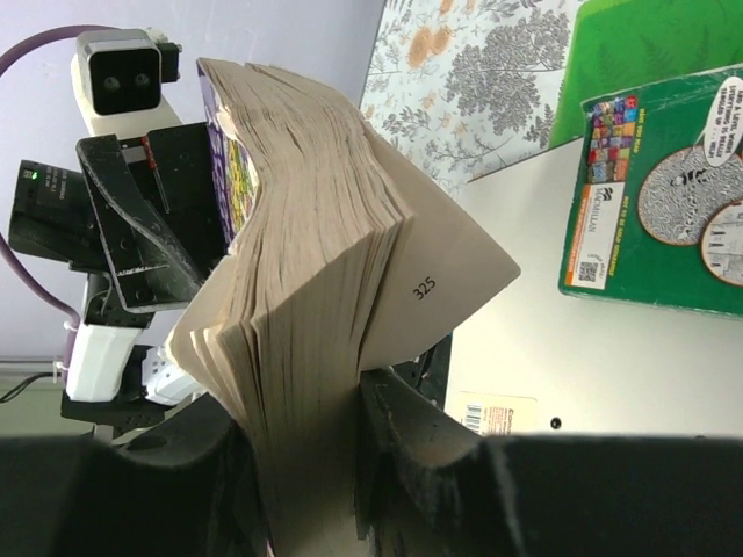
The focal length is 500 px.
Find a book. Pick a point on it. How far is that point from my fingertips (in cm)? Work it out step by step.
Where the fingertips would meet: at (314, 346), depth ≈ 14.9 cm
Book: at (686, 232), depth ≈ 27.1 cm
Forward = object depth - fingertip depth = 27.1 - 14.9 = 12.2 cm
Right of the fingertips ≈ 20.3 cm
Down from the fingertips ≈ -4.7 cm
Total distance = sqrt(forward^2 + right^2 + down^2) = sqrt(12.2^2 + 20.3^2 + (-4.7)^2) = 24.1 cm
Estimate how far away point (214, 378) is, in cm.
9.1
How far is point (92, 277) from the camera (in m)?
0.422
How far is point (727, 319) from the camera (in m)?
0.262
